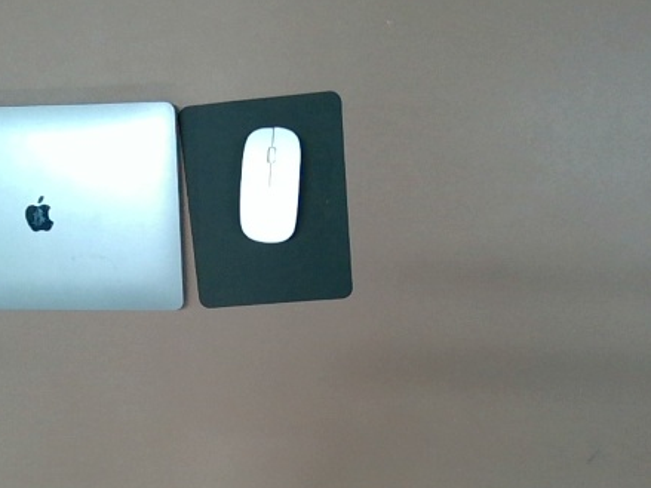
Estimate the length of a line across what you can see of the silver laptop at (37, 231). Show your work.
Real size ≈ 21.0 cm
Edge pixels: (34, 107), (39, 309)
Size in pixels = sqrt((39 - 34)^2 + (309 - 107)^2) = 202 px
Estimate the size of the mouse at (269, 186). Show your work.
Real size ≈ 11.4 cm
Edge pixels: (267, 242), (272, 127)
Size in pixels = sqrt((272 - 267)^2 + (242 - 127)^2) = 115 px
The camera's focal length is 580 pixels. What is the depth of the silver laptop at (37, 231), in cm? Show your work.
Depth = focal length * real size / size in pixels = 580 * 21.0 / 202 = 60.3 cm
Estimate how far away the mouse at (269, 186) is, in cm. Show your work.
Depth = focal length * real size / size in pixels = 580 * 11.4 / 115 = 57.5 cm
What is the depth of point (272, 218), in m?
0.586
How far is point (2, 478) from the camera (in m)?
0.685
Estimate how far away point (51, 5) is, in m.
0.566
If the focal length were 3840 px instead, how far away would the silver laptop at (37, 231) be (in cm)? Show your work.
Depth = focal length * real size / size in pixels = 3840 * 21.0 / 202 = 399.2 cm
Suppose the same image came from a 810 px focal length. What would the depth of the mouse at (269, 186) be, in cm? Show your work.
Depth = focal length * real size / size in pixels = 810 * 11.4 / 115 = 80.3 cm
